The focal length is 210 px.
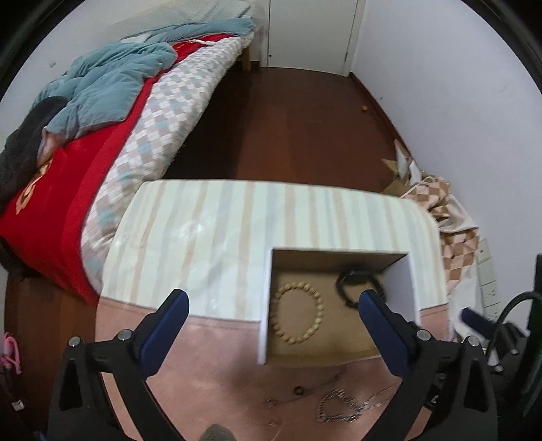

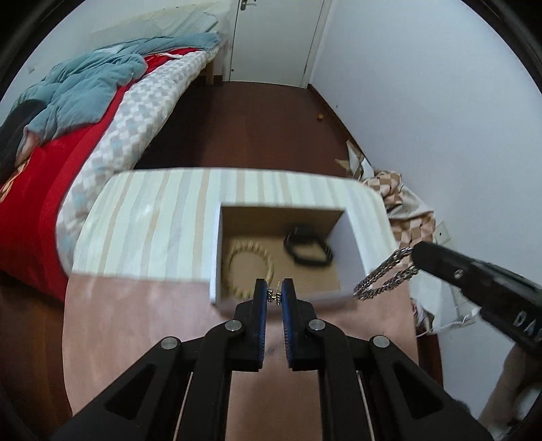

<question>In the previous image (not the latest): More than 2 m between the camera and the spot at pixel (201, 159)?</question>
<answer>nope</answer>
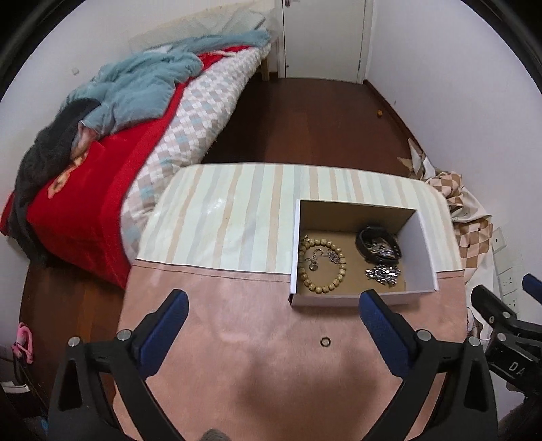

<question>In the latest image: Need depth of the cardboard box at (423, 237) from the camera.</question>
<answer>0.224 m</answer>
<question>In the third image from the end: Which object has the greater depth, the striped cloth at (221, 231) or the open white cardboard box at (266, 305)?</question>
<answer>the striped cloth</answer>
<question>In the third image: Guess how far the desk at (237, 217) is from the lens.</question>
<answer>0.335 m</answer>
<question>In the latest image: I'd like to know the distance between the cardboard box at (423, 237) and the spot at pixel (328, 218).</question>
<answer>0.140 m</answer>
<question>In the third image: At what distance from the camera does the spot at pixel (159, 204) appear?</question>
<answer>0.361 m</answer>
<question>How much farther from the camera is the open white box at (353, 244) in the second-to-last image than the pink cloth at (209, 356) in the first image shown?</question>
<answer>0.043 m</answer>
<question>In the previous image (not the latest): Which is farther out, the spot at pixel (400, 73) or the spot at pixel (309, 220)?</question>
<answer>the spot at pixel (400, 73)</answer>
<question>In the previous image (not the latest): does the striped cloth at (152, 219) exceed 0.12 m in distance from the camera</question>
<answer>yep</answer>
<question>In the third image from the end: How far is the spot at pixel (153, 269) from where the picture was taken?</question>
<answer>0.266 m</answer>
